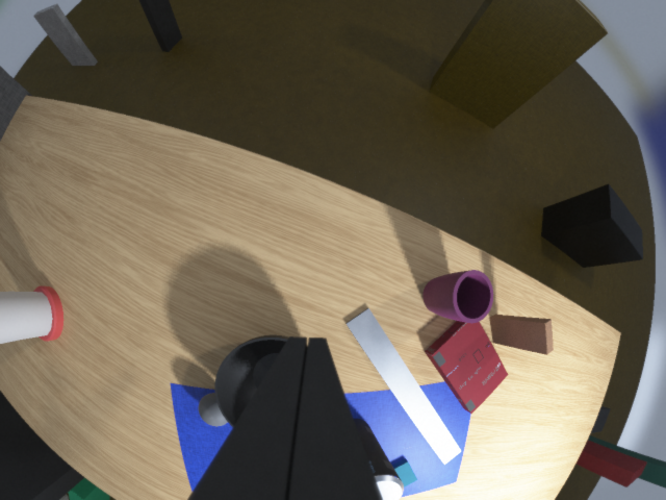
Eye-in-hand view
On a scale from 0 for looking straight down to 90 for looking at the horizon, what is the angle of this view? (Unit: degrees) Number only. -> 11
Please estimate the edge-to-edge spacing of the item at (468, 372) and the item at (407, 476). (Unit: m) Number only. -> 0.114
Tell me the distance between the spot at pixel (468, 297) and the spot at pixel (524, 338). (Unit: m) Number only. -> 0.101
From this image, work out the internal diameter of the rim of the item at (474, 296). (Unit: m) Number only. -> 0.049
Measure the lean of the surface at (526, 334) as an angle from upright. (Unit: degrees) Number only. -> 0
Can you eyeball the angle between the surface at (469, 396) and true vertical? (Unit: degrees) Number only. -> 90
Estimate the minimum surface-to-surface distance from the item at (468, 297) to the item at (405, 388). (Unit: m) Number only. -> 0.065
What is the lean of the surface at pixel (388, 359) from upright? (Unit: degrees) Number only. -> 90
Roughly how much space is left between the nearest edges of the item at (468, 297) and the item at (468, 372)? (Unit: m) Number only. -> 0.020
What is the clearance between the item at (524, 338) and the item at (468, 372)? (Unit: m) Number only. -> 0.014
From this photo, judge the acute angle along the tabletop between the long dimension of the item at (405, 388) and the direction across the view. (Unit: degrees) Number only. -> 57
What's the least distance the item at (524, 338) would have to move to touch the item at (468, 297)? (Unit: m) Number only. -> 0.071
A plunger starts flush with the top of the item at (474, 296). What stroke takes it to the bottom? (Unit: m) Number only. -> 0.077
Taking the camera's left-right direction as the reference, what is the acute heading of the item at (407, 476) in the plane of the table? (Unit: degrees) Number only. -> 65
